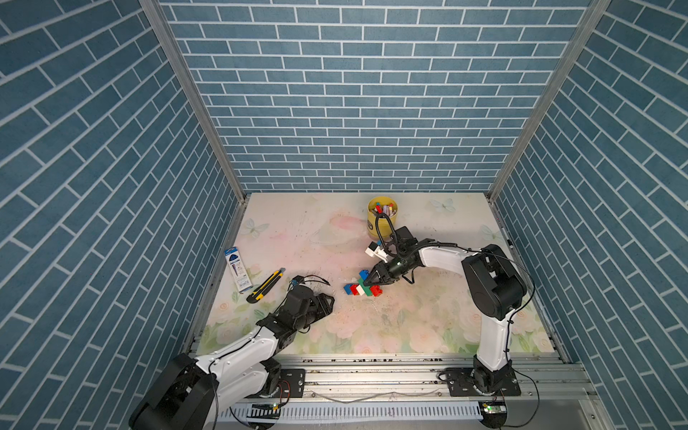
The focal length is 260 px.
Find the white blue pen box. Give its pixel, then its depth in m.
(240, 274), 0.959 m
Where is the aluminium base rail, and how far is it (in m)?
(340, 387), 0.747 m
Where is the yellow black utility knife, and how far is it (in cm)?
(258, 294), 90.8 cm
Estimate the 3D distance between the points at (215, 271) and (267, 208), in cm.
33.4
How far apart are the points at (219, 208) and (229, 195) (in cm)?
12.3
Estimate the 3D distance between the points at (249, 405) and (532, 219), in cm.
112.0
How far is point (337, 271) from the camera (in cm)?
99.4
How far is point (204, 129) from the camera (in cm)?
97.4
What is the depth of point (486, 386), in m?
0.666
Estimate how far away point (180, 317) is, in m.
0.838
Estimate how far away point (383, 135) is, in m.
1.030
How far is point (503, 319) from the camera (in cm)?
55.2
